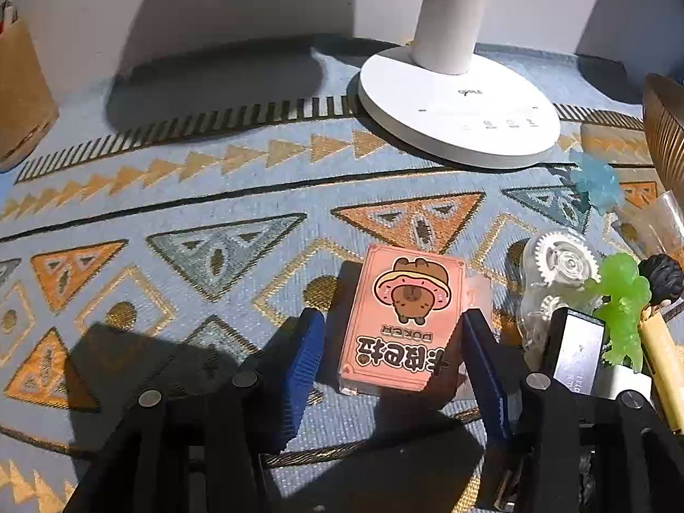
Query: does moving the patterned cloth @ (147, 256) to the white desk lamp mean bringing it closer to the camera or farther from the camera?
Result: Farther
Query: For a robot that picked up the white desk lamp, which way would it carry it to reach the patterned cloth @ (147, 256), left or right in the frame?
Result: Left
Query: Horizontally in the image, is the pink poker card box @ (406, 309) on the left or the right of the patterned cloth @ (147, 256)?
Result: Right
